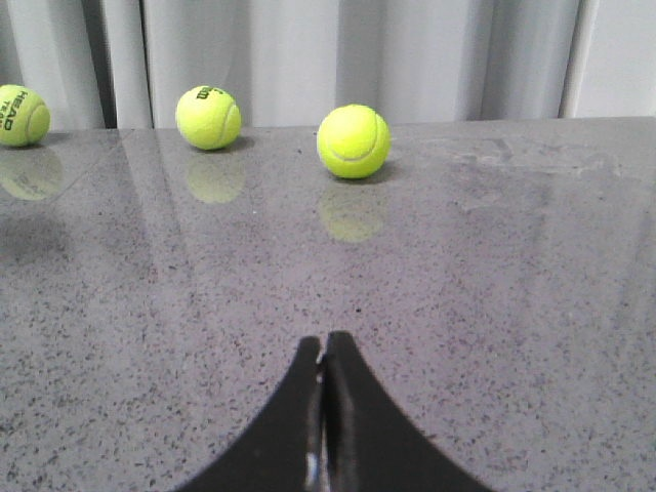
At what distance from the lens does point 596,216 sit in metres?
0.39

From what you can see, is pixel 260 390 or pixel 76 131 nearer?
pixel 260 390

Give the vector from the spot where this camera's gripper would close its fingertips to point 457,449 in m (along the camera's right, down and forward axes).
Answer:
(0.048, 0.051, 0.080)

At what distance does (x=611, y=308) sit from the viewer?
0.928ft

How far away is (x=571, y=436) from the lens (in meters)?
0.20

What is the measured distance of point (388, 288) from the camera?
0.30m

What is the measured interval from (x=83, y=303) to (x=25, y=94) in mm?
367

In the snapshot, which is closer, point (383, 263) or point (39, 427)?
point (39, 427)

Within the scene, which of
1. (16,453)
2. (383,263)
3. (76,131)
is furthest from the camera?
(76,131)

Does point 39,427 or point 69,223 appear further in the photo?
point 69,223

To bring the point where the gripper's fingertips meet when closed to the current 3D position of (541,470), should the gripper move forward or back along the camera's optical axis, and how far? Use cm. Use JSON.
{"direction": "forward", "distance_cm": 7.2}

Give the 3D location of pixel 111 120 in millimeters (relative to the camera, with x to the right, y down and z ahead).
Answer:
(-276, -147, 658)

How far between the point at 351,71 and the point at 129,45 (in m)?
0.27

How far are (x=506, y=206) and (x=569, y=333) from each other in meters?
0.17

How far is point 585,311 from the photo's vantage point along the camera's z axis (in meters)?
0.28

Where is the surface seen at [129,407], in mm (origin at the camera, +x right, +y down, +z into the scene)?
(-83, 74, 217)

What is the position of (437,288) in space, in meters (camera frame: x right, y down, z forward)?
(0.067, 0.032, 0.300)

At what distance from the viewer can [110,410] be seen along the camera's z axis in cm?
21.5

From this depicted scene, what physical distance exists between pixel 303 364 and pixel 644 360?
8.60 inches

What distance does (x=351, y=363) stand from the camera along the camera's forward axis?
0.10 meters

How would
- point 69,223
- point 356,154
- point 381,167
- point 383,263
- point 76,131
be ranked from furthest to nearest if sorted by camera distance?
point 76,131, point 381,167, point 356,154, point 69,223, point 383,263

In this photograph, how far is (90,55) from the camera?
617 millimetres

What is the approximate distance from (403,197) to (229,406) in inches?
10.28

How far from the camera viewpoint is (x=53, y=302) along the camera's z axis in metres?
0.29

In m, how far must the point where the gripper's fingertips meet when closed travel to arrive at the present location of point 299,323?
0.15

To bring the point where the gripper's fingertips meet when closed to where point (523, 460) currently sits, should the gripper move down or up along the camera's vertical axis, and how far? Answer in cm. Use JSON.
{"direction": "down", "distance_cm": 5.4}

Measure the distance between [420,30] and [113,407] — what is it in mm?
554
